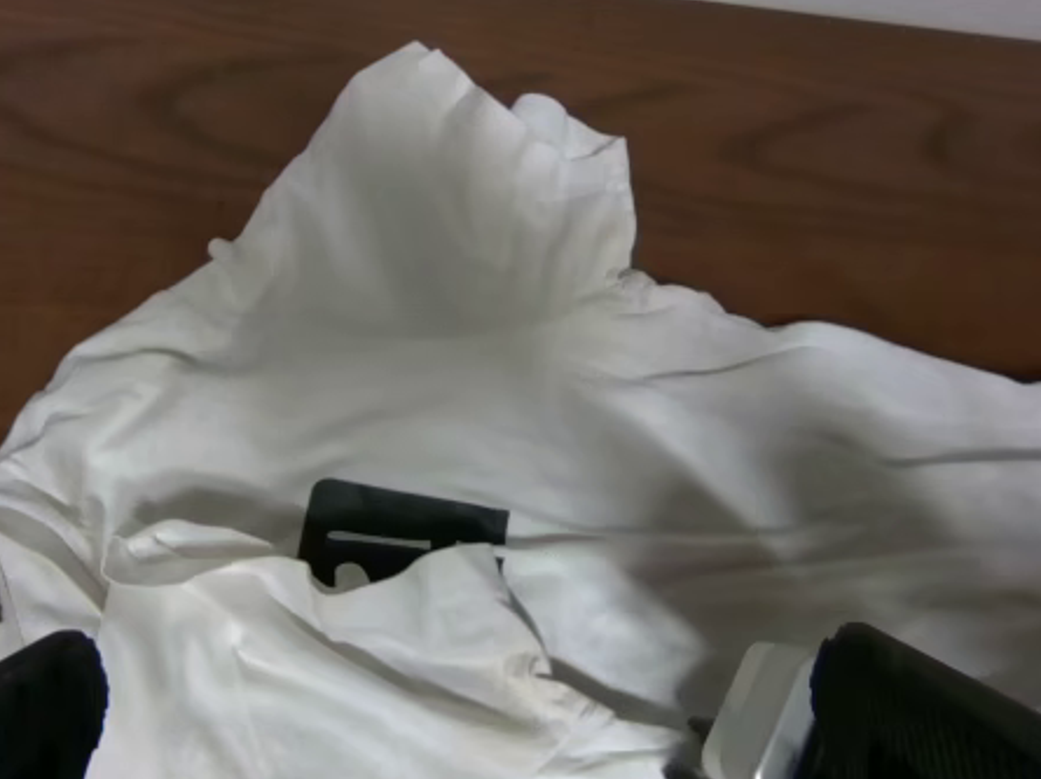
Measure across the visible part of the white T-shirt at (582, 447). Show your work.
Real span ≈ 26.2 cm
Edges: (565, 679), (607, 138)
Span in pixels = √((607 - 565)² + (679 - 138)²) = 543 px
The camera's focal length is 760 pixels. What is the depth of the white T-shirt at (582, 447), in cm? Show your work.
Distance from the camera = focal length × real span / span in pixels = 760 × 26.2 / 543 = 36.7 cm
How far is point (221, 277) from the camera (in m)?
0.327
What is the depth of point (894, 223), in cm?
43.1
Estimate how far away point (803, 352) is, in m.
0.382
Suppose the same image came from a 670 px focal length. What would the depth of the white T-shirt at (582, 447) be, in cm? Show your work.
Distance from the camera = focal length × real span / span in pixels = 670 × 26.2 / 543 = 32.3 cm
